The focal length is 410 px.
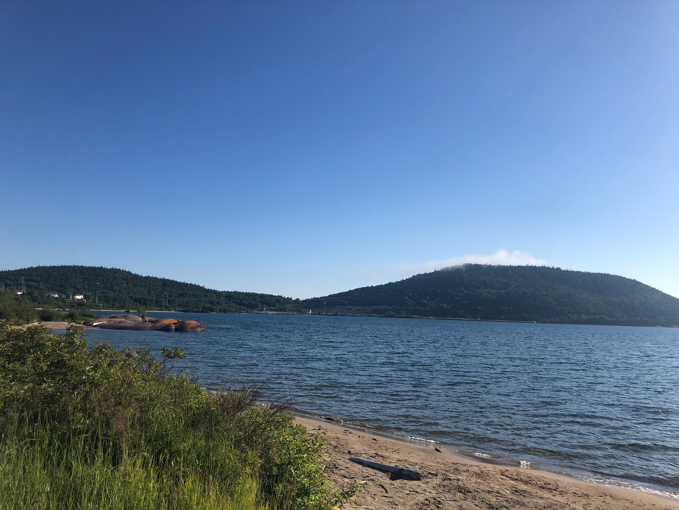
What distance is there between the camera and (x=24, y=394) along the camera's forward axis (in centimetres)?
624

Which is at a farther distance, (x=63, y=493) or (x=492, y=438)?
(x=492, y=438)

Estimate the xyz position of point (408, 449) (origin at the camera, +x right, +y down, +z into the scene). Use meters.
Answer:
(2.31, 6.49, 13.58)

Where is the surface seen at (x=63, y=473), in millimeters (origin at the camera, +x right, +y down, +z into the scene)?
(-3430, 2709, 5031)

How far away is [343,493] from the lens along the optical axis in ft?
24.7

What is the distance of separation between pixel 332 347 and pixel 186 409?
44399 millimetres

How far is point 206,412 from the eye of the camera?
24.4 feet

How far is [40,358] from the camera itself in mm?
7012

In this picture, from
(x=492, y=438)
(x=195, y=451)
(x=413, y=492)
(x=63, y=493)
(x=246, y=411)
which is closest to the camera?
(x=63, y=493)

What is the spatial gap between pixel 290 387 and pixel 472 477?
14.1m

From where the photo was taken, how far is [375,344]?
5625 cm

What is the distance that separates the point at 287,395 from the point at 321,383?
159 inches

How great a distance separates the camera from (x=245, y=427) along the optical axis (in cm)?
718

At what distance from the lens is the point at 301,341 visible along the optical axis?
5728 centimetres

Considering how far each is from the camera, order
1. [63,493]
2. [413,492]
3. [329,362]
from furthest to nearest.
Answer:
1. [329,362]
2. [413,492]
3. [63,493]

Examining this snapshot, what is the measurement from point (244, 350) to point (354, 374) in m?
17.4

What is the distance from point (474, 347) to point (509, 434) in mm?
42165

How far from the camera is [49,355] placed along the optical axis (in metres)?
7.26

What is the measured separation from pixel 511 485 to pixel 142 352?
10248 millimetres

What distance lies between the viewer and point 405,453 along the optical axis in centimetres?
1295

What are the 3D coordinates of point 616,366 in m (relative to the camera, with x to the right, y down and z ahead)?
(28.01, 11.25, 40.97)

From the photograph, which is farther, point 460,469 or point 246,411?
point 460,469

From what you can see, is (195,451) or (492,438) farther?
(492,438)
